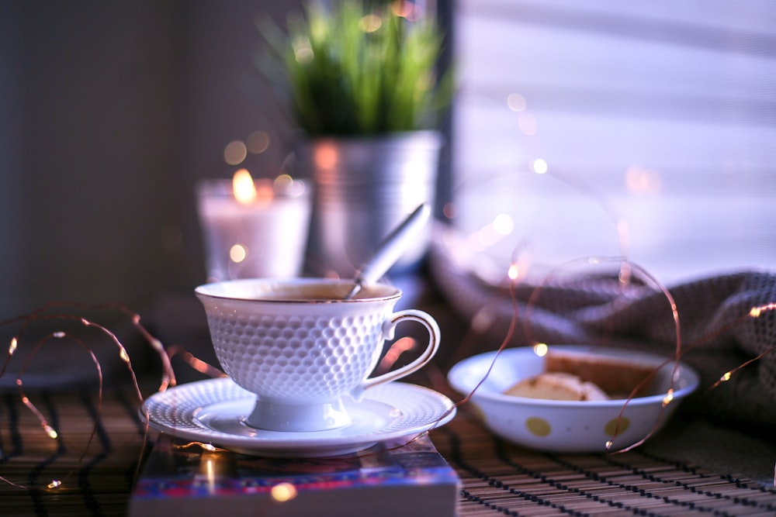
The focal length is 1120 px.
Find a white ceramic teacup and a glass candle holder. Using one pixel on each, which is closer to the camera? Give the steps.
White ceramic teacup: pixel (305, 346), depth ≈ 53.3 cm
Glass candle holder: pixel (254, 228), depth ≈ 82.7 cm
Depths: 53.3 < 82.7
Closer: white ceramic teacup
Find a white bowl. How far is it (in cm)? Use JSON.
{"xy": [569, 415], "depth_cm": 58.9}
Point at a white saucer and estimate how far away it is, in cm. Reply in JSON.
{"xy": [236, 404], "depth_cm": 59.4}
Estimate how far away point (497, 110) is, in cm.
108.5
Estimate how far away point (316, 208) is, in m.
0.915
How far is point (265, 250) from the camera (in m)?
0.840
